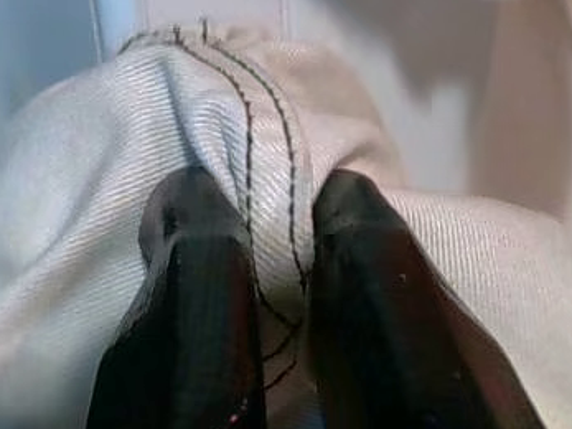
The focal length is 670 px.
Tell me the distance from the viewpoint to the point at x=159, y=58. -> 111 mm
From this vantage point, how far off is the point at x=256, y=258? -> 87 mm
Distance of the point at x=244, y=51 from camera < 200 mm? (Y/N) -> Y
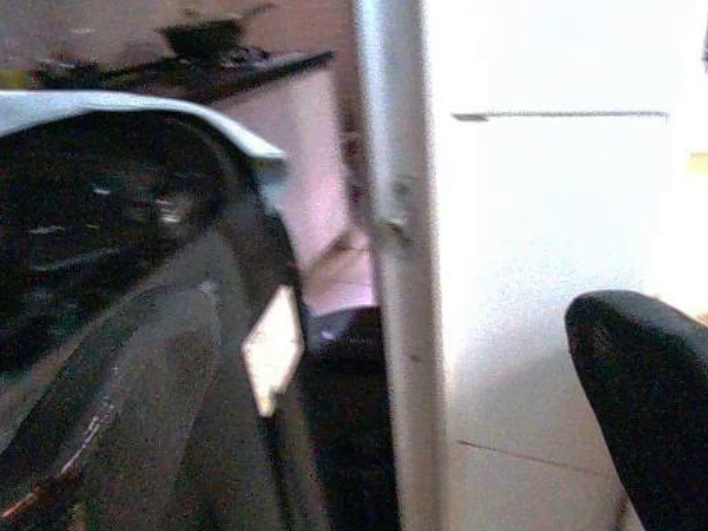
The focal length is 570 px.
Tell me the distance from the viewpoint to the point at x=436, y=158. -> 337 mm
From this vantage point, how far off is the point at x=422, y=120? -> 331 mm
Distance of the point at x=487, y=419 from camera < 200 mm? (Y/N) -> N
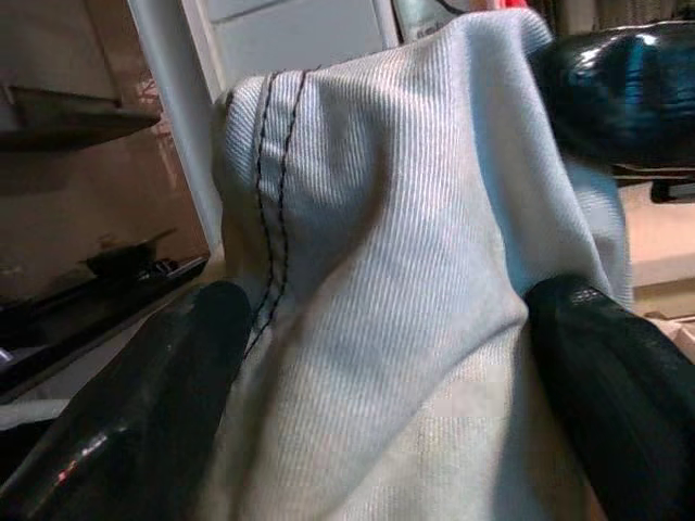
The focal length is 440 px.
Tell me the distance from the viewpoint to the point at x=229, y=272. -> 101 mm
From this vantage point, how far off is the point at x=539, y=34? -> 83 mm
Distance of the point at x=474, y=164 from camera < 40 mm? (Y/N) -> N
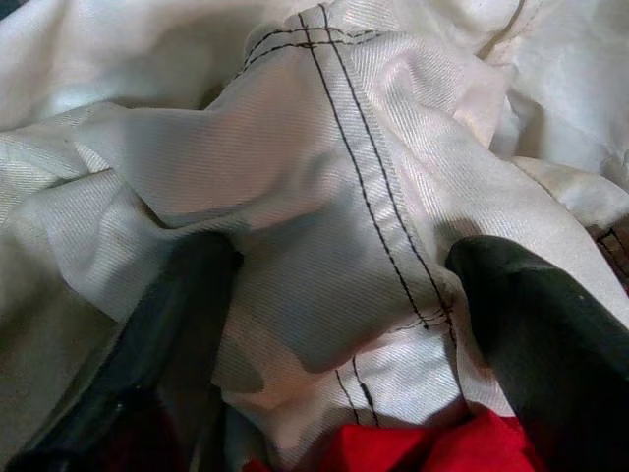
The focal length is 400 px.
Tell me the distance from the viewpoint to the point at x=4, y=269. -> 108 mm
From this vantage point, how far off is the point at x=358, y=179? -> 89 mm
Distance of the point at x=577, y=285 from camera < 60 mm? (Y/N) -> N
